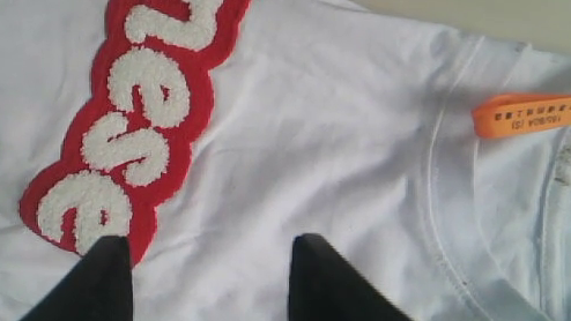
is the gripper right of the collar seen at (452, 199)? nope
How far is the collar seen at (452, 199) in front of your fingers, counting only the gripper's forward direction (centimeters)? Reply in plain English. The axial distance from the jaws to the collar seen at (452, 199) is 12.0 cm.
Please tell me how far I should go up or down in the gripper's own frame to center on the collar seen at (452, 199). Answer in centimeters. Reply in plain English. The gripper's vertical error to the collar seen at (452, 199), expressed in its own frame, is 4.7 cm down.
